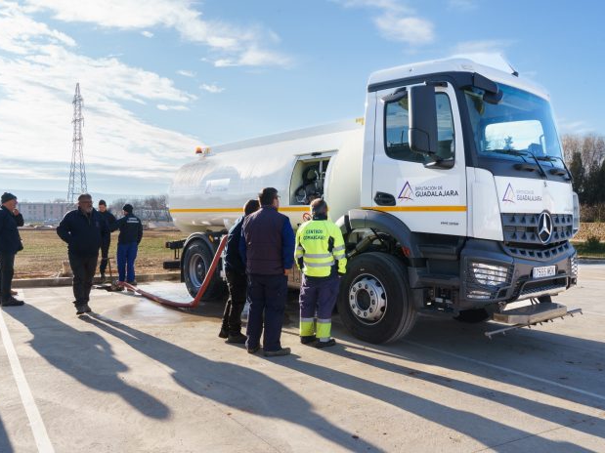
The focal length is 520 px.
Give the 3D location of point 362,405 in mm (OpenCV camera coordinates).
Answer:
(486, 1463, 4245)

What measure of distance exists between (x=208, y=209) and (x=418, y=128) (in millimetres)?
5035

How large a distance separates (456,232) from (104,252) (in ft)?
26.0

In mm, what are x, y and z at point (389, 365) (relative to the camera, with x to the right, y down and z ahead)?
(899, 1441, 5387)

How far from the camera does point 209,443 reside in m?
3.50

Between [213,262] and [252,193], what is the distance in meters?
1.27

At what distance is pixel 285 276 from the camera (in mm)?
5818

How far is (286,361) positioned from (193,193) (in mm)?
5147

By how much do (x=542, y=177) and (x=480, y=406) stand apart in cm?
277

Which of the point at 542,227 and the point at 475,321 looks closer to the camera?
the point at 542,227

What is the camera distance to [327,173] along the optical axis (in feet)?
23.5

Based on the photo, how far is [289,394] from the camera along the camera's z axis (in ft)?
14.6

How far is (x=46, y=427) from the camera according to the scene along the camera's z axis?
3.75m

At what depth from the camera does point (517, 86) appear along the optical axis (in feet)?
19.9

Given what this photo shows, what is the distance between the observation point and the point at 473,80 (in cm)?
551

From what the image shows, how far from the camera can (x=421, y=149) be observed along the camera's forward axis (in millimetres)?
5304

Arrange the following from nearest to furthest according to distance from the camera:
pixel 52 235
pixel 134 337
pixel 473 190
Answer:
pixel 473 190 → pixel 134 337 → pixel 52 235

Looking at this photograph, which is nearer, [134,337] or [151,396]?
[151,396]

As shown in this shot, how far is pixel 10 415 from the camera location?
12.9ft

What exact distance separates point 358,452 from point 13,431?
2435 millimetres

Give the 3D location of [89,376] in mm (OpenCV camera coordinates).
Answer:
(-2022, 1423, 4905)

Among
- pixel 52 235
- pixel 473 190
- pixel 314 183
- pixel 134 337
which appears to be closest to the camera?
pixel 473 190

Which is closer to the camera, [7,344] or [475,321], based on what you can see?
[7,344]
